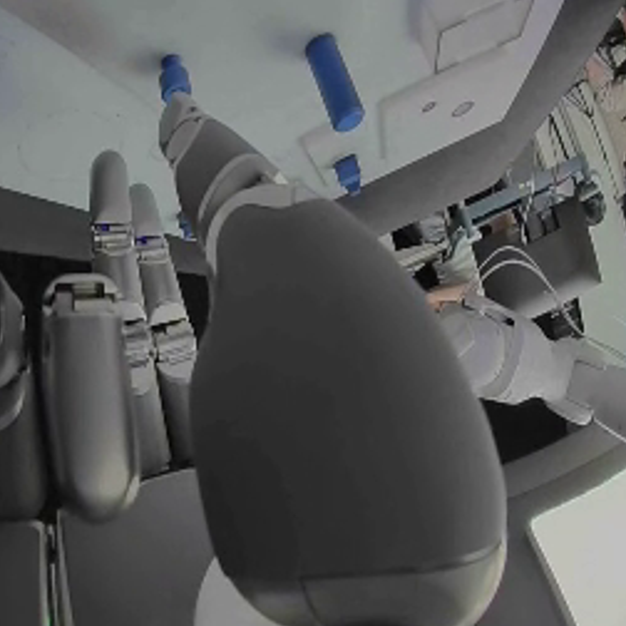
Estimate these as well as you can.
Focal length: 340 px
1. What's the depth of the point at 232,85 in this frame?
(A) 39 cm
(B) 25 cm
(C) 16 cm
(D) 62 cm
(C) 16 cm
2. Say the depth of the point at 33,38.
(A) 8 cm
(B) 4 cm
(A) 8 cm
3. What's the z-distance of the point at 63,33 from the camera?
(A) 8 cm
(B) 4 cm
(A) 8 cm
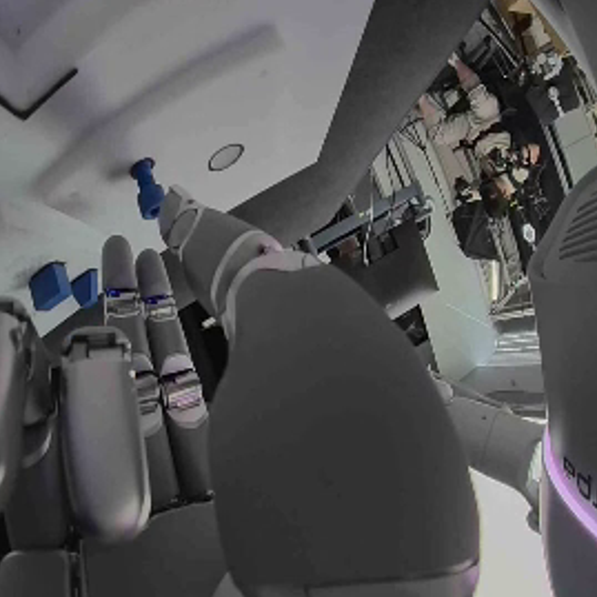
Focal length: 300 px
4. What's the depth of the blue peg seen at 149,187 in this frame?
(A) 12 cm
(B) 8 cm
(A) 12 cm
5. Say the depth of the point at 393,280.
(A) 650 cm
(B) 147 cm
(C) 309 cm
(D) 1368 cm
(B) 147 cm
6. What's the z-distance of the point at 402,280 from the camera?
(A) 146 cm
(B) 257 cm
(A) 146 cm
